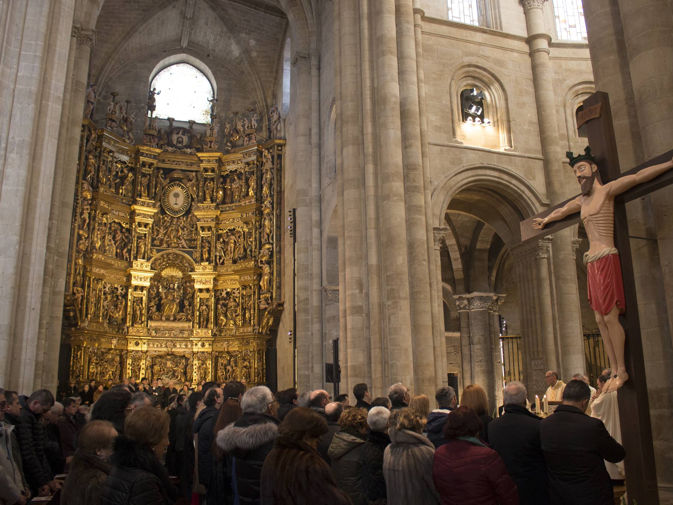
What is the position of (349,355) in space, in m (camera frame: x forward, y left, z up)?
(13.73, -0.30, -2.28)

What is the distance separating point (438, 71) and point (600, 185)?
39.2ft

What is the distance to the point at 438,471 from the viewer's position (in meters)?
3.58

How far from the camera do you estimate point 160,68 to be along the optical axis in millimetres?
26947

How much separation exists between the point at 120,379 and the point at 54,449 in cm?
1694

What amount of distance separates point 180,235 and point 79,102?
28.4 feet

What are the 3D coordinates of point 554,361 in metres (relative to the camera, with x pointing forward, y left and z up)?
(15.15, -5.34, -2.67)

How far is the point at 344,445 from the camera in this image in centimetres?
438

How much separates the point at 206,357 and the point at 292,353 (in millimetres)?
4354

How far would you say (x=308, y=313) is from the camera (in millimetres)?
19331

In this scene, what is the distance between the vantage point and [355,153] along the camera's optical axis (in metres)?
14.8

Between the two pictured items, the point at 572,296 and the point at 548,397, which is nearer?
the point at 548,397

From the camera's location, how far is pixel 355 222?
47.4ft

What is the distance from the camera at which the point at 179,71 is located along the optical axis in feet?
89.7

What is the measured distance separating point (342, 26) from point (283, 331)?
1083cm

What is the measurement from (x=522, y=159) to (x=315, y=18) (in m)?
8.98

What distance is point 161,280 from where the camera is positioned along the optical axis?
78.9 ft

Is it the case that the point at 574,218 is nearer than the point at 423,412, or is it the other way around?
the point at 423,412

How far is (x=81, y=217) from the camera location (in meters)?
21.3

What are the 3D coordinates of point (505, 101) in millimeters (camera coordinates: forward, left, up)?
(17032, -4640, 4145)

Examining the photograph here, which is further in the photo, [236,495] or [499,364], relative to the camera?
[499,364]

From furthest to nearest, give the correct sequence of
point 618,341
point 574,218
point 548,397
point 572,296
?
point 572,296 > point 548,397 > point 574,218 > point 618,341

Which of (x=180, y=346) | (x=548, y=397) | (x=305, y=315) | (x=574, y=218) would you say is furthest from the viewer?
(x=180, y=346)
